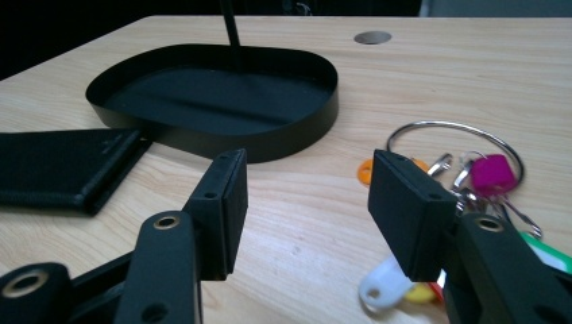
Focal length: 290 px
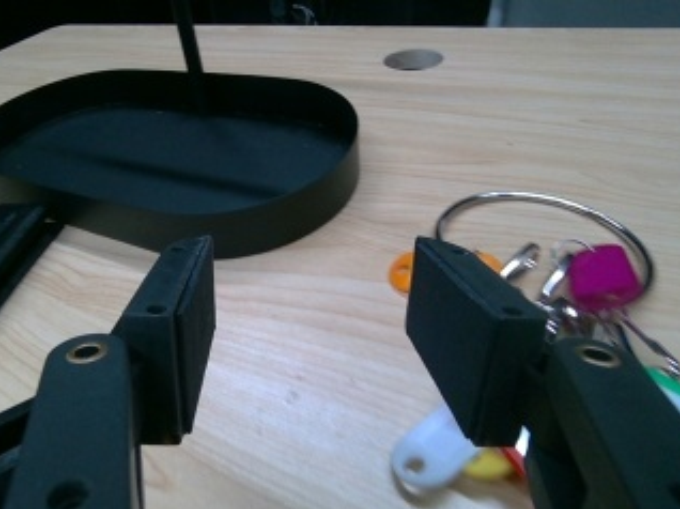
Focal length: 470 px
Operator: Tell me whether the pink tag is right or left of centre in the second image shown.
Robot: Right
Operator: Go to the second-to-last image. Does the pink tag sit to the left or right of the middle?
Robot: Right
